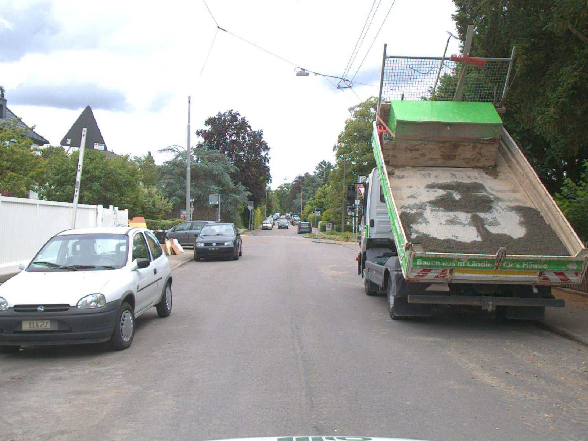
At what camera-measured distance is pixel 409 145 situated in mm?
10388

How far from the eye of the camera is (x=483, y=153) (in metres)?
10.5

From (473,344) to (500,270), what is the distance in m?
1.10

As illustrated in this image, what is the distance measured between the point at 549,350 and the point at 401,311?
2287 mm

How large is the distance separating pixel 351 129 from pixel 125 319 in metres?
67.2

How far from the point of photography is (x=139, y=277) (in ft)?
25.7

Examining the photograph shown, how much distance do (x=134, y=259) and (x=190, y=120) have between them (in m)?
32.2

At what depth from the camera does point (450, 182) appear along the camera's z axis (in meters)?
10.2

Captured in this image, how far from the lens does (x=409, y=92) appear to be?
10.8 meters

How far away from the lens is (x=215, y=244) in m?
22.6

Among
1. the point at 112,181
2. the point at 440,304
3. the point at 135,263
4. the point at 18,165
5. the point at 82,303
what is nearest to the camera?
the point at 82,303

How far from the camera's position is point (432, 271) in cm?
798

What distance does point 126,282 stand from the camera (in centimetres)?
731

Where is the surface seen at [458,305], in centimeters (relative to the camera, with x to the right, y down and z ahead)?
(261, 129, 944)

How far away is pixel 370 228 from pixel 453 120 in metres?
2.97

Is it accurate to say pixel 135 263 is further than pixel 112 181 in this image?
No

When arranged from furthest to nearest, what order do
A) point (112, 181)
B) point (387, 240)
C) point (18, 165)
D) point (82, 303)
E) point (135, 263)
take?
point (18, 165)
point (112, 181)
point (387, 240)
point (135, 263)
point (82, 303)

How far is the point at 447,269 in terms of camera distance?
796cm

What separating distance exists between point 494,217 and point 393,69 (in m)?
3.22

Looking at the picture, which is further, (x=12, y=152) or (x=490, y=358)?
(x=12, y=152)

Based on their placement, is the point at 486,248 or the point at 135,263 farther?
the point at 486,248

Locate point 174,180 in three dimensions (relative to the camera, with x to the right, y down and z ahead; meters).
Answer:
(-14.08, -4.46, 69.84)

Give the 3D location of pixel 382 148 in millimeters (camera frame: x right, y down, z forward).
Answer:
(1544, -1203, 10365)
